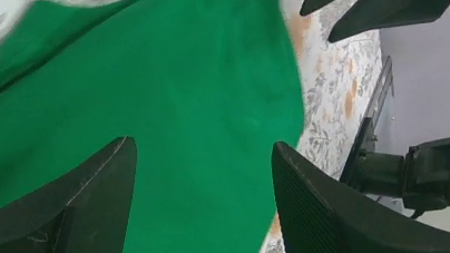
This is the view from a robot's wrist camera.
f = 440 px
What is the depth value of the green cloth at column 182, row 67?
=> It's about 0.236 meters away.
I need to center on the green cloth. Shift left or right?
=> The green cloth? left.
